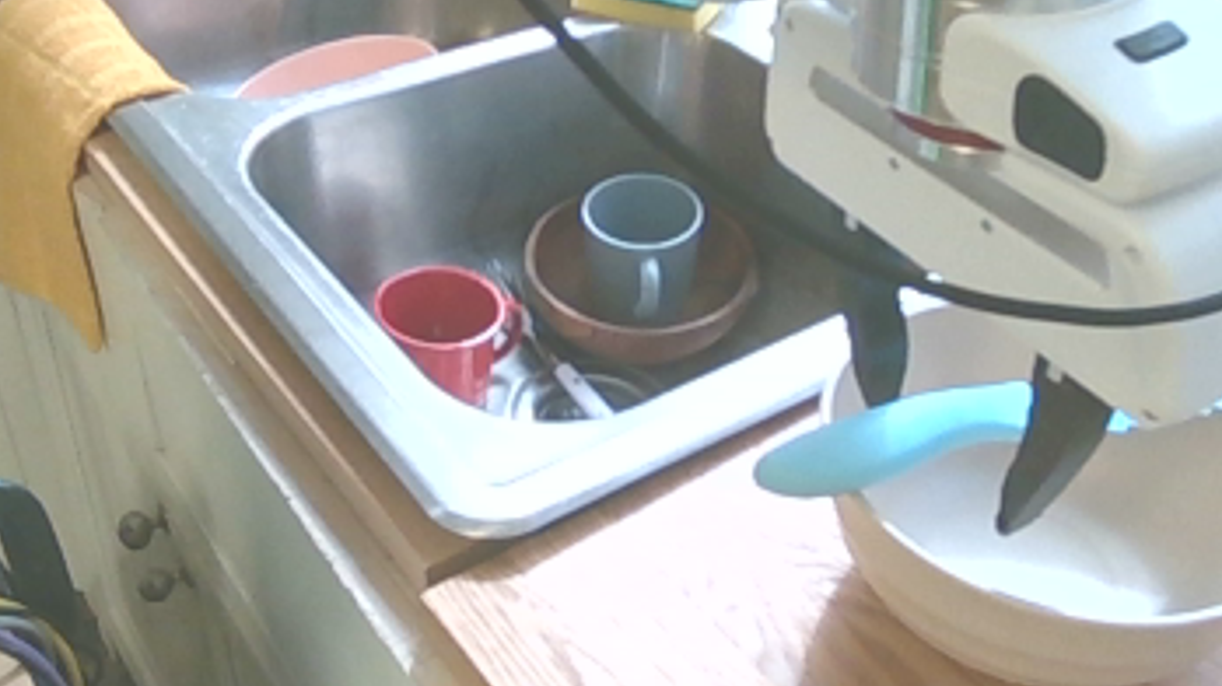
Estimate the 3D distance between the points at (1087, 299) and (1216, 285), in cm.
3.9
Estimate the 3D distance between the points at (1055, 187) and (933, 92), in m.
0.044
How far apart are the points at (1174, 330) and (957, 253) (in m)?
0.090
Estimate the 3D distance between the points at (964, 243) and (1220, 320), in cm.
8.7
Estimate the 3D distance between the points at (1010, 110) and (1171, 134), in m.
0.043
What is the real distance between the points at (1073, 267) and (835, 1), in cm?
12.7
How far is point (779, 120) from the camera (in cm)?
52.8
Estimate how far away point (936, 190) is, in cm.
45.2
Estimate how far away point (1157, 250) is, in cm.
36.4
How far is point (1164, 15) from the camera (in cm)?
37.7
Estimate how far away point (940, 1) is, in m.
0.382
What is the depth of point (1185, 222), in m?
0.365
